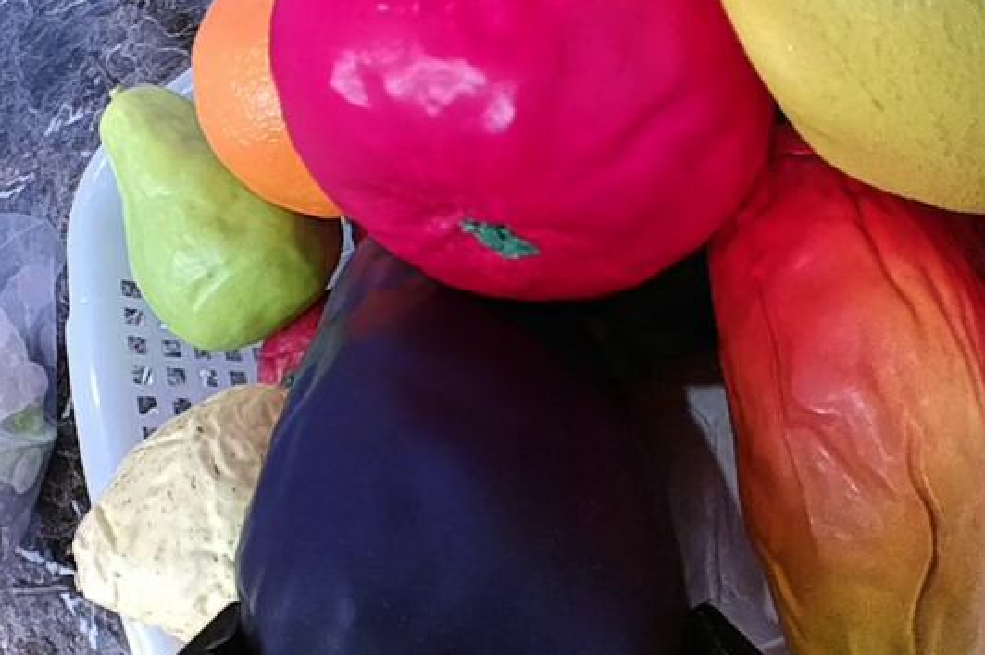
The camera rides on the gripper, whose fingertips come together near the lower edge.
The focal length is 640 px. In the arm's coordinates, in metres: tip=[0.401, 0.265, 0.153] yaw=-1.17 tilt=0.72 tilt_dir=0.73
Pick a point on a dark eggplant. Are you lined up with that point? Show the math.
Dark eggplant: pixel (460, 583)
Spot straight below the gripper: (471, 642)
Offset right in the image ~ 0.008 m
Offset up in the image ~ 0.015 m
Image right, in the arm's axes = (cos(yaw), sin(yaw)) = (cos(-1.17), sin(-1.17)) = (0.390, -0.921)
Image up, in the arm's axes = (-sin(yaw), cos(yaw)) = (0.921, 0.390)
Move = offset right * image right + offset up * image up = 0.008 * (0.390, -0.921) + 0.015 * (0.921, 0.390) = (0.017, -0.002) m
Target = tip + move = (0.401, 0.265) + (0.017, -0.002) = (0.418, 0.263) m
Length of the move = sqrt(0.017**2 + (-0.002)**2) = 0.017 m
Lined up (within 0.02 m)? 0.017 < 0.02, so yes
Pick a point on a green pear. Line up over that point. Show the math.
Green pear: pixel (230, 265)
Spot straight below the gripper: (471, 642)
Offset right in the image ~ -0.077 m
Offset up in the image ~ 0.080 m
Image right, in the arm's axes = (cos(yaw), sin(yaw)) = (cos(-1.17), sin(-1.17)) = (0.390, -0.921)
Image up, in the arm's axes = (-sin(yaw), cos(yaw)) = (0.921, 0.390)
Move = offset right * image right + offset up * image up = -0.077 * (0.390, -0.921) + 0.080 * (0.921, 0.390) = (0.044, 0.102) m
Target = tip + move = (0.401, 0.265) + (0.044, 0.102) = (0.445, 0.367) m
Length of the move = sqrt(0.044**2 + 0.102**2) = 0.111 m
Already lined up (within 0.02 m)? 0.111 >= 0.02, so no
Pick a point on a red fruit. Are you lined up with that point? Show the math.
Red fruit: pixel (521, 89)
Spot straight below the gripper: (471, 642)
Offset right in the image ~ 0.018 m
Offset up in the image ~ 0.066 m
Image right, in the arm's axes = (cos(yaw), sin(yaw)) = (cos(-1.17), sin(-1.17)) = (0.390, -0.921)
Image up, in the arm's axes = (-sin(yaw), cos(yaw)) = (0.921, 0.390)
Move = offset right * image right + offset up * image up = 0.018 * (0.390, -0.921) + 0.066 * (0.921, 0.390) = (0.068, 0.009) m
Target = tip + move = (0.401, 0.265) + (0.068, 0.009) = (0.469, 0.274) m
Length of the move = sqrt(0.068**2 + 0.009**2) = 0.069 m
Lined up (within 0.02 m)? 0.069 >= 0.02, so no
